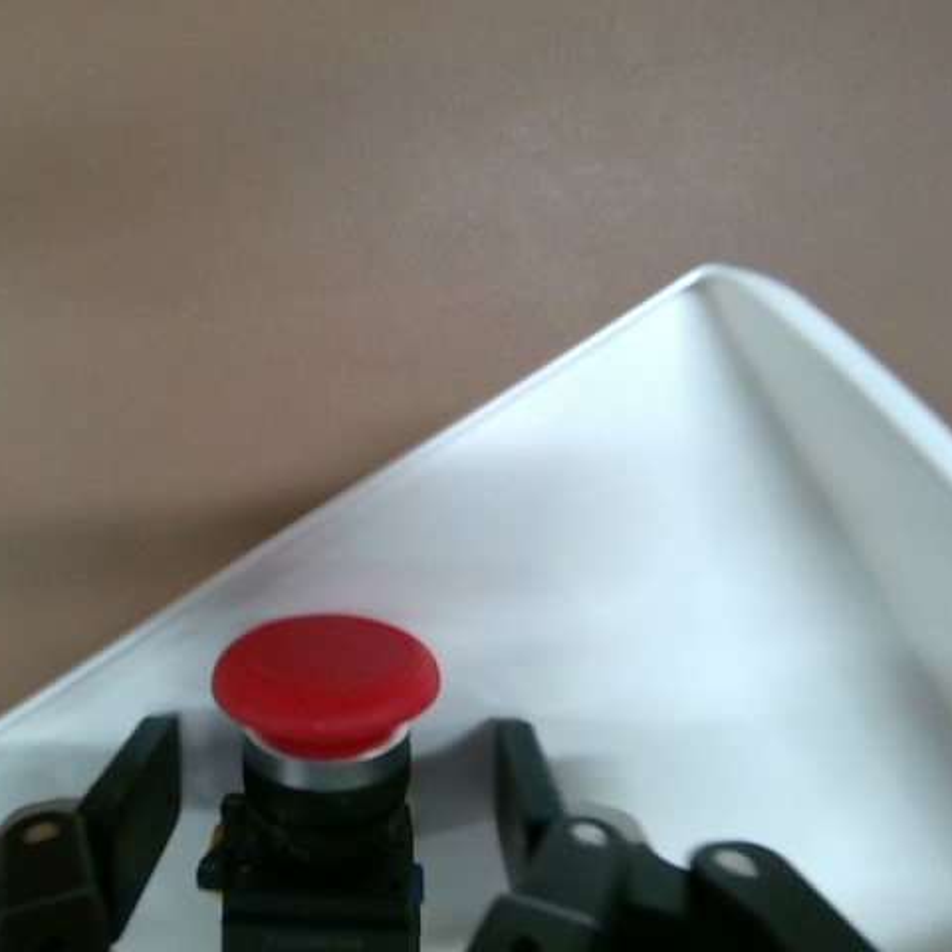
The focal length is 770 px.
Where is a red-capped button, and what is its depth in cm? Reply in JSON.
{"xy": [324, 685], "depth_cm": 14.3}
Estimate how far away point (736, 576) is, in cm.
18.4
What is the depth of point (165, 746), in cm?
14.7
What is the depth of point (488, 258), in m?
0.282
